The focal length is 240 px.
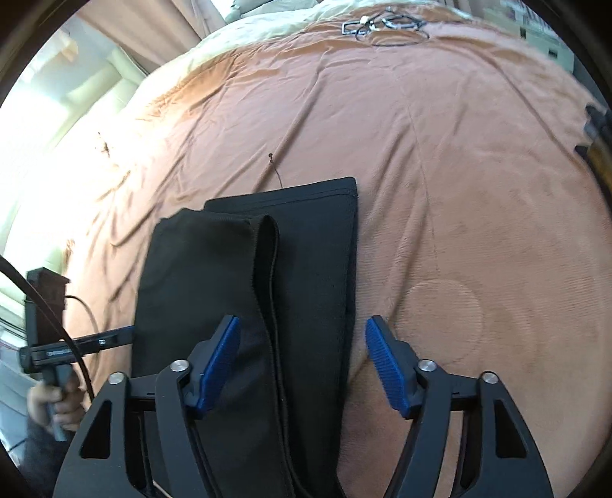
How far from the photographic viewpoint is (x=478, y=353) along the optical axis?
0.549 ft

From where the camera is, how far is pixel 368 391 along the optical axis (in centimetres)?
18.9

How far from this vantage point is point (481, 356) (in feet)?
0.54

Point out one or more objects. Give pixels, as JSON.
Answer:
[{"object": "garment", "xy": [298, 268]}]
